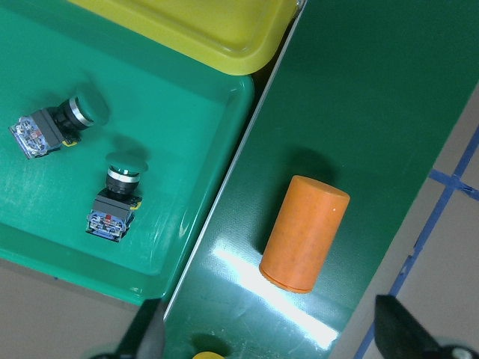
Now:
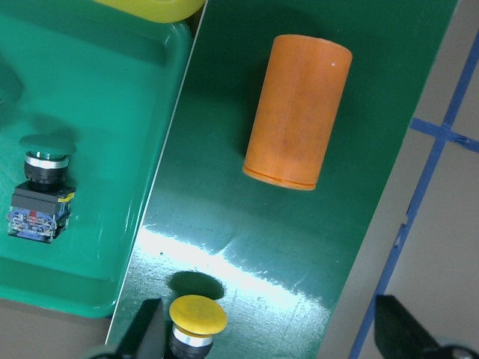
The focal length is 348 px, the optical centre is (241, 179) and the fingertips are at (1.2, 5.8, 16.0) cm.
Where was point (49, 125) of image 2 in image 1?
[127, 144]
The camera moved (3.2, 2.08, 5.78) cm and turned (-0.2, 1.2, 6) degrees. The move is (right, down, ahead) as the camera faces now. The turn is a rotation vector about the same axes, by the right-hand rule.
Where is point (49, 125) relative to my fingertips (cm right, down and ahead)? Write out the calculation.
Same point in image 1: (127, 144)
Lens distortion: small
With the camera's turn undone = (127, 144) rotated by (0.2, -1.2, -6) degrees = (116, 155)
Parallax in x = 116 − 49 = 67 px
Pixels from centre = 116 − 241 = -125 px
Depth = (focal length × move right − pixels from centre × move ahead) / parallax = (348 × 3.2 − (-125) × 5.78) / 67 = (1113.6 − (-722.5)) / 67 = 1836.1 / 67 = 27.4 cm
Right of the camera = (x − centre x) × depth / focal length = (49 − 241) × 27.4 / 348 = -15.1 cm
Down from the camera = (y − centre y) × depth / focal length = (125 − 179) × 27.4 / 348 = -4.3 cm
Offset = (right, down, depth) − fingertips = (-15.1, -4.3, 27.4) − (1.2, 5.8, 16.0) = (-16.3, -10.1, 11.4) cm
Between the fingers? no
